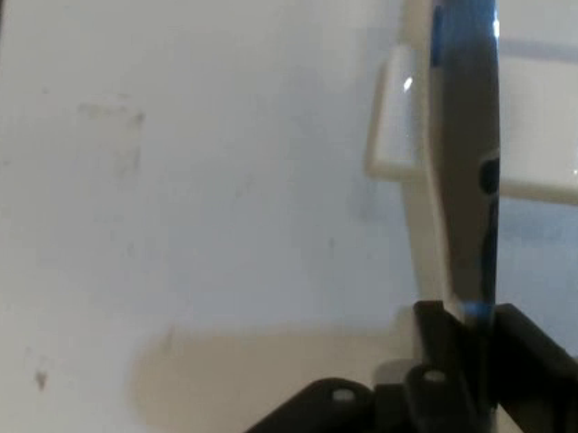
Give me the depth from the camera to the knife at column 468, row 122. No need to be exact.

I'd say 16 centimetres.

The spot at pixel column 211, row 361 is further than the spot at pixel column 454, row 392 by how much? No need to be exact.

I'd say 10 centimetres.

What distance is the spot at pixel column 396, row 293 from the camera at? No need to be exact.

I'd say 22 centimetres.

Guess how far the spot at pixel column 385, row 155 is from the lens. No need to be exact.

21 centimetres or so.

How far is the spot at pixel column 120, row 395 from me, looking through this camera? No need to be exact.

Depth: 23 centimetres.

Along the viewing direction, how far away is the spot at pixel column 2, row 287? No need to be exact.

Looks like 24 centimetres.

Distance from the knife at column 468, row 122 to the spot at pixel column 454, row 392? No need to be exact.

Straight line: 5 centimetres.

